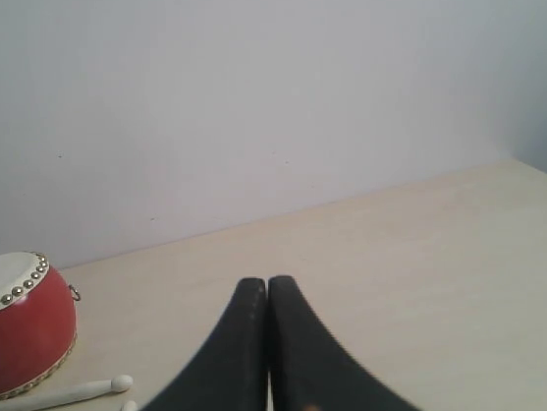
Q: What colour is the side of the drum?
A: Red
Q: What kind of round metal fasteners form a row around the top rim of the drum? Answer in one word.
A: Studs
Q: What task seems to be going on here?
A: The gripper seems to be about to pick up a stick and play the drum.
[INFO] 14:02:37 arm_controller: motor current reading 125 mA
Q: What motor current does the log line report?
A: 125 mA
Q: Please compare the drum at (8, 339) and the point at (315, 120) and say which is nearer to the camera.
A: The drum at (8, 339), I think.
Q: Answer this for the image: the point at (537, 312) closer to the camera than the point at (38, 164)? (yes/no)
A: yes
Q: Distance of the point at (519, 210) from the lens? No need to be exact.
A: It's about 59 centimetres away.
Q: From the drum at (8, 339), how far is the point at (409, 344)? No need to be exact.
A: About 36 centimetres, straight-line.
